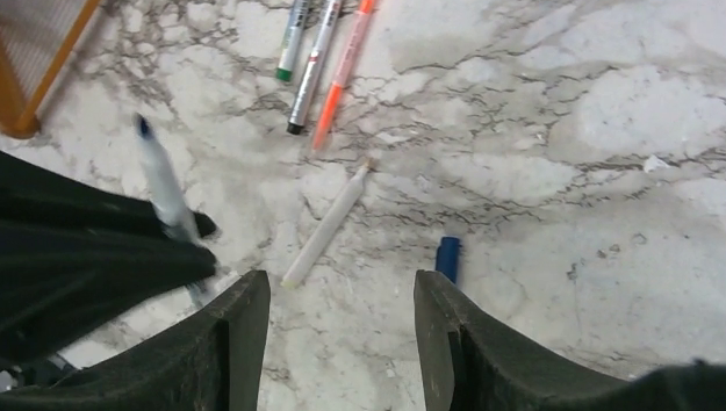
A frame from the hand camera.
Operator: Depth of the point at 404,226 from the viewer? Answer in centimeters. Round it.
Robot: about 31 centimeters
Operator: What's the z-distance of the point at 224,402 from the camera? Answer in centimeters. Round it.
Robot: about 10 centimeters
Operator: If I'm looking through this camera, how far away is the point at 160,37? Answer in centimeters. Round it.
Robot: about 44 centimeters
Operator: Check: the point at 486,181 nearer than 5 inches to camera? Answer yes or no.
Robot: no
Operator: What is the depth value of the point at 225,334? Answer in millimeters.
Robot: about 99 millimeters
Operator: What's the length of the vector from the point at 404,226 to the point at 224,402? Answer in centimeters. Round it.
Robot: about 23 centimeters
